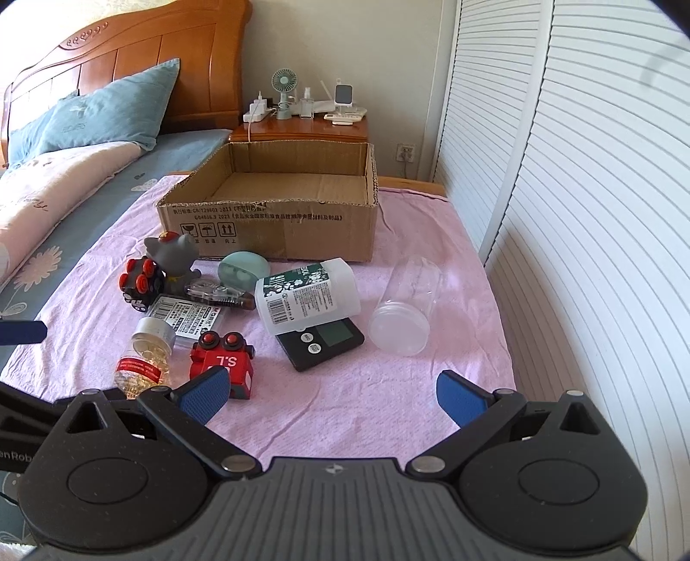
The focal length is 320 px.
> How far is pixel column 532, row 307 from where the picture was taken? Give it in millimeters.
516
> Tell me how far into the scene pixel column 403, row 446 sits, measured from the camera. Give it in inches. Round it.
9
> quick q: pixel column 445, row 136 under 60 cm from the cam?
No
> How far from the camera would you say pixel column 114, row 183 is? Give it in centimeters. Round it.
74
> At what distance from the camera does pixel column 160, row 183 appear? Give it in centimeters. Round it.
54
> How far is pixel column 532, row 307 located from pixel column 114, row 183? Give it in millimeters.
1094
